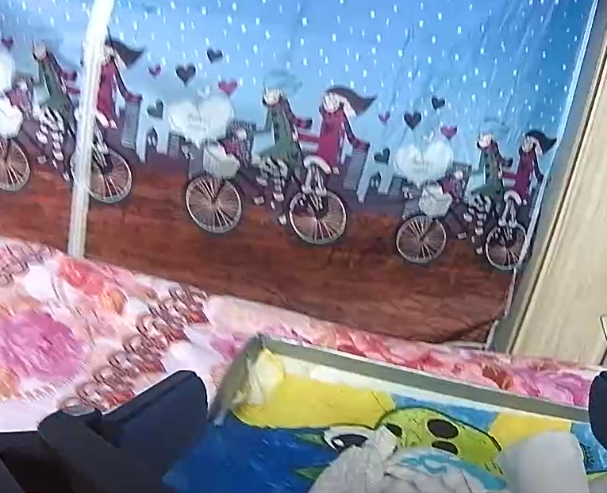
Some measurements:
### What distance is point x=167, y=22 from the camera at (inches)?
35.6

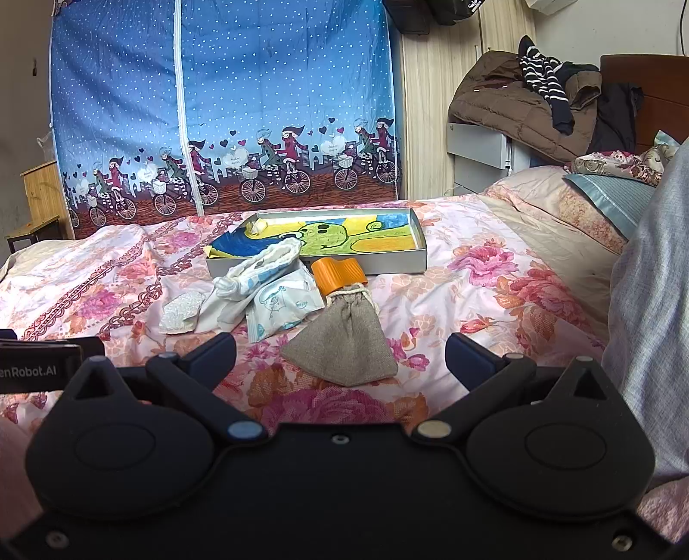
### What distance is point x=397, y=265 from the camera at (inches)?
16.8

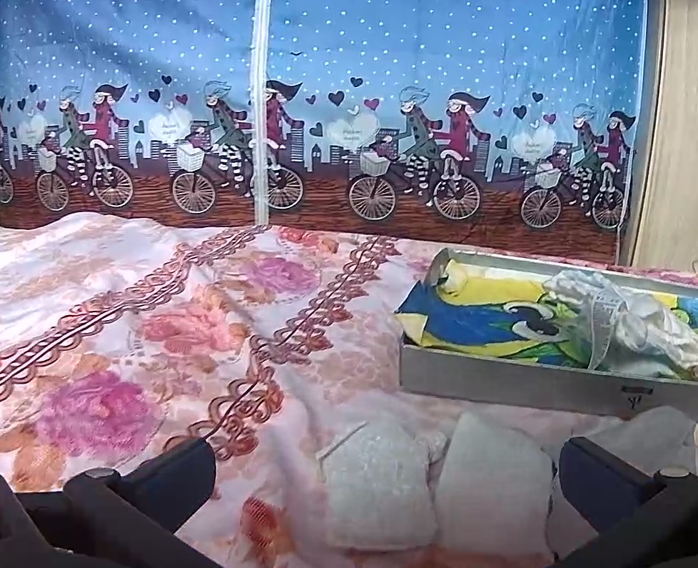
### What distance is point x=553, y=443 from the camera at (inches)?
11.4

